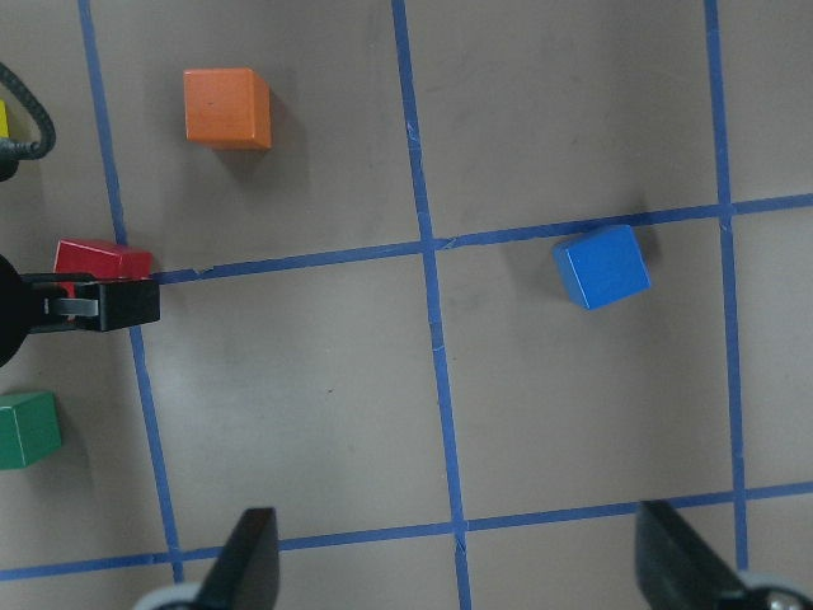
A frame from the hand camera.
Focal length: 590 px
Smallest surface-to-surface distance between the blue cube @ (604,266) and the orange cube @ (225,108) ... 0.230 m
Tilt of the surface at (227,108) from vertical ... 88°
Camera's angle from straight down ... 7°
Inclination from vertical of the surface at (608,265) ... 87°
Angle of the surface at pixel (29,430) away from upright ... 2°
